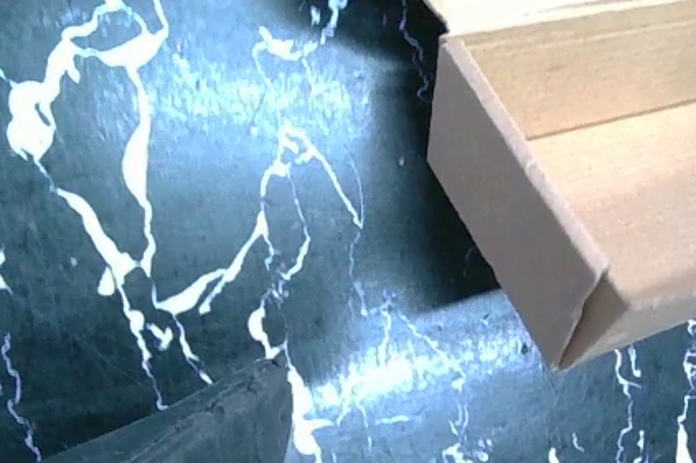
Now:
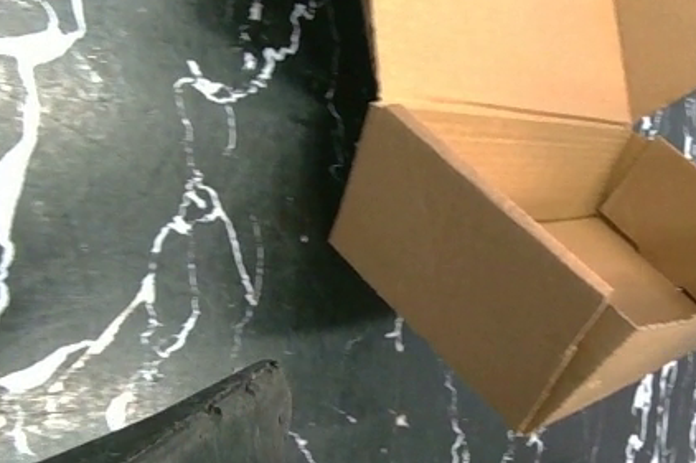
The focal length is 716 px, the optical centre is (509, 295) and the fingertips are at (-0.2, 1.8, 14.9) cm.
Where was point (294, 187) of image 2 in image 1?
[383, 117]
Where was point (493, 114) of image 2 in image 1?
[602, 10]
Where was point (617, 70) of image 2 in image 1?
out of view
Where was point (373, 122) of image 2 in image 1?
[441, 55]
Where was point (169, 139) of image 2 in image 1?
[255, 99]
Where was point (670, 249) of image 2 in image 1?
out of view
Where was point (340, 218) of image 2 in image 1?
[431, 140]
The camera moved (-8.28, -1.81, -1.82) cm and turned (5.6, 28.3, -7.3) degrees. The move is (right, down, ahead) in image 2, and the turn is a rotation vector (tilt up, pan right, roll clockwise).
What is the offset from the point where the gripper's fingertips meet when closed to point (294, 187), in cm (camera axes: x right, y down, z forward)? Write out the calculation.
Same point in image 1: (383, 117)
Lens distortion: small
With the camera's turn undone = (383, 117) rotated by (-5.6, -28.3, 7.3) degrees = (-18, 114)
Shift in x = -18 - 294 = -312 px
Pixels from centre = -18 - 509 = -527 px
Depth = (focal length · move right - pixels from centre · move ahead) / shift = (716 · (-8.28) - (-527) · (-1.82)) / (-312) = (-5928.48 - 959.14) / (-312) = -6887.62 / (-312) = 22.1 cm
Right of the camera = (x - centre x) · depth / focal length = (294 - 509) · 22.1 / 716 = -6.6 cm
Down from the camera = (y - centre y) · depth / focal length = (187 - 295) · 22.1 / 716 = -3.3 cm
Offset = (right, down, depth) - fingertips = (-6.6, -3.3, 22.1) - (-0.2, 1.8, 14.9) = (-6.4, -5.1, 7.2) cm
Between the fingers? no
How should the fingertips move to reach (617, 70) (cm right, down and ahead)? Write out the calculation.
Same point in image 1: out of view, so can't triangulate
Depth by eye ≈ 33.8 cm
Right of the camera = (x - centre x) · depth / focal length = (617 - 509) · 33.8 / 716 = 5.1 cm
Down from the camera = (y - centre y) · depth / focal length = (70 - 295) · 33.8 / 716 = -10.6 cm
Offset = (right, down, depth) - fingertips = (5.1, -10.6, 33.8) - (-0.2, 1.8, 14.9) = (5.3, -12.4, 18.9) cm
Between the fingers? no
